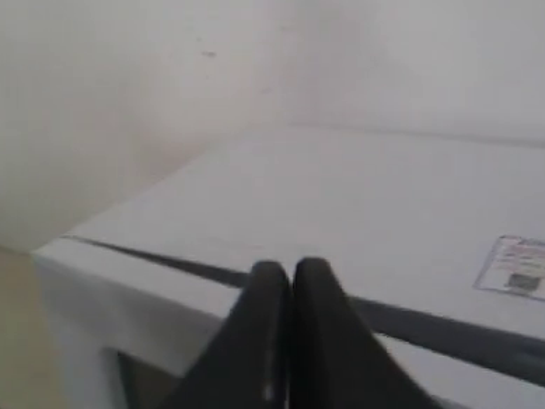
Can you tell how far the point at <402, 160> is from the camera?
about 567 mm
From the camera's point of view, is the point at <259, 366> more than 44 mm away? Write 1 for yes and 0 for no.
1
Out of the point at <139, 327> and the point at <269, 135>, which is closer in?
the point at <139, 327>
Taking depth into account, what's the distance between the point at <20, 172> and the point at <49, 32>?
about 237 mm
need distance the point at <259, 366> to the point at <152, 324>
about 343 mm
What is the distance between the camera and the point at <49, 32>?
about 844 mm
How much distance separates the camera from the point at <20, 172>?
about 994 mm
